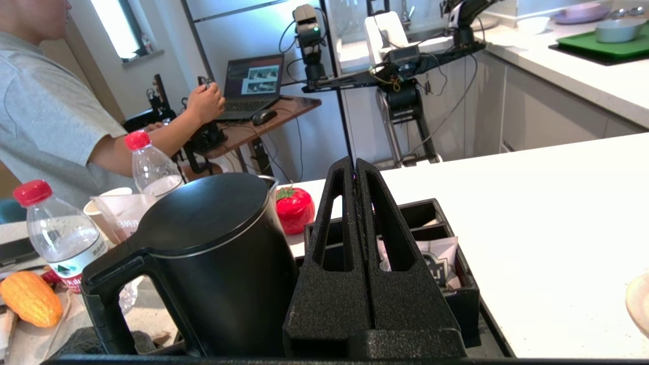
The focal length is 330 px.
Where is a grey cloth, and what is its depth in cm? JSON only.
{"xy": [55, 119], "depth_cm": 70.7}
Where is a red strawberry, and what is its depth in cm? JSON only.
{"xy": [296, 208], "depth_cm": 52.1}
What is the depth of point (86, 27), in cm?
276.3
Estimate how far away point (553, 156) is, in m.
0.565
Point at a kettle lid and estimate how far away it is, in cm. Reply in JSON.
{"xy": [208, 211], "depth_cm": 28.2}
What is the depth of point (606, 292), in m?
0.347
